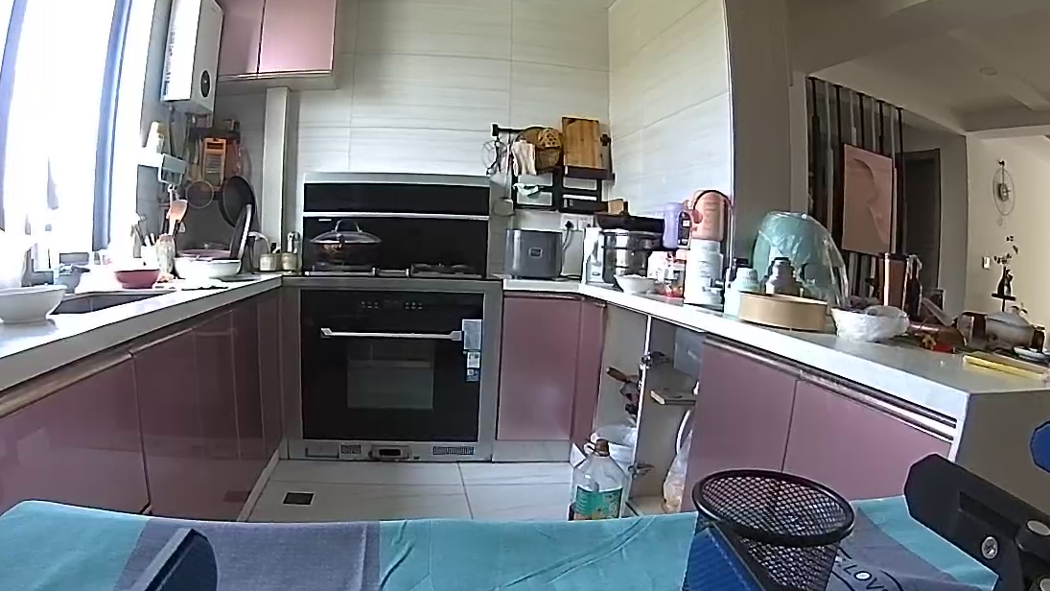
Operator: Measure the width of the oven at (394, 374) from the image. Give it in metres.
Robot: 0.82
Operator: please estimate depth for the oven at (394, 374)
Give it in metres.
Robot: 2.41
